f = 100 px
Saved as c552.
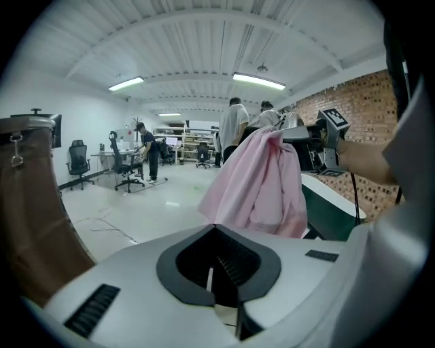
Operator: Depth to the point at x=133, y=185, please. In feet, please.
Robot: 7.0 feet
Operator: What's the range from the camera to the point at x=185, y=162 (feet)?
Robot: 16.7 feet
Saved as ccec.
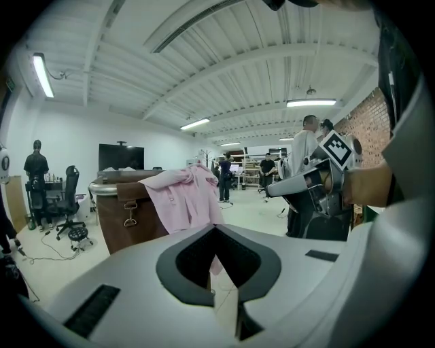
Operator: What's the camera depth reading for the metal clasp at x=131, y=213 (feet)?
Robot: 0.6 feet
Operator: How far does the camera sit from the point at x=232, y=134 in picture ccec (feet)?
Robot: 15.8 feet
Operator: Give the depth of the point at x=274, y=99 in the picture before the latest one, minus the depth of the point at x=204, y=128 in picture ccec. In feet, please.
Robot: -5.0 feet
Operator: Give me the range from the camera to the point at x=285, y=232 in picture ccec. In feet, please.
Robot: 4.8 feet
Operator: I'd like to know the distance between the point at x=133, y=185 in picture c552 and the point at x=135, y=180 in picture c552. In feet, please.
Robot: 0.5 feet
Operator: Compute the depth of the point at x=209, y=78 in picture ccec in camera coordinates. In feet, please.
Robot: 4.9 feet
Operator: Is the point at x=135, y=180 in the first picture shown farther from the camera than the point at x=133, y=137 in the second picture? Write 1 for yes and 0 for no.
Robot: 0
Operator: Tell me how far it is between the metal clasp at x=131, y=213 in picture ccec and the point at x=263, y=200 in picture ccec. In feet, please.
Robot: 12.3 feet
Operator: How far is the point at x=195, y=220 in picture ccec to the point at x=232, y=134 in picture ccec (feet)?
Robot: 16.6 feet
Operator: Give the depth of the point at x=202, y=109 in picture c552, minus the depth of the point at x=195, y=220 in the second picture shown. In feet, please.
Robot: 13.9 feet
